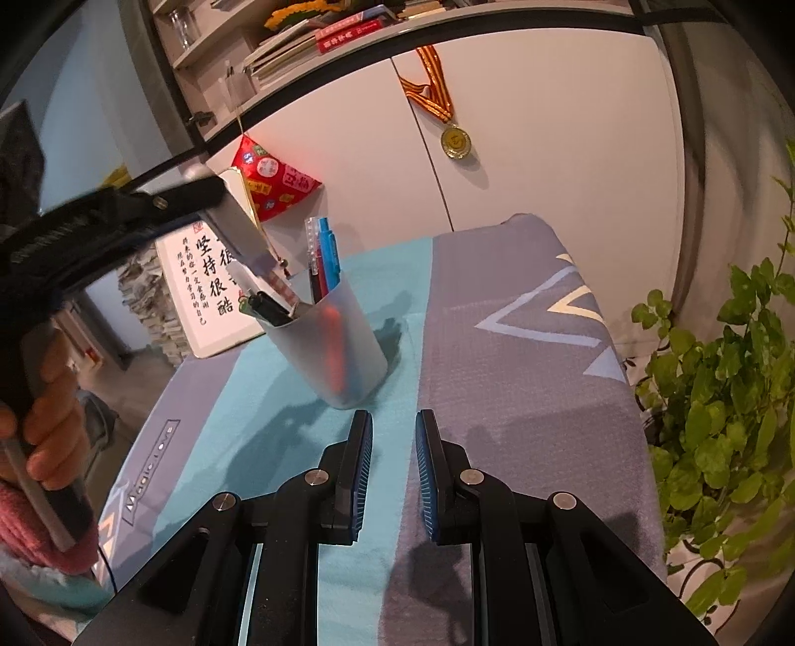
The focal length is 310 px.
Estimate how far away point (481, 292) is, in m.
0.295
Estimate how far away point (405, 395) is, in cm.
23.6
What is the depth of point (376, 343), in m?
0.249
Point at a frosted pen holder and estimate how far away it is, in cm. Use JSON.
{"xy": [332, 346], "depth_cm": 20.9}
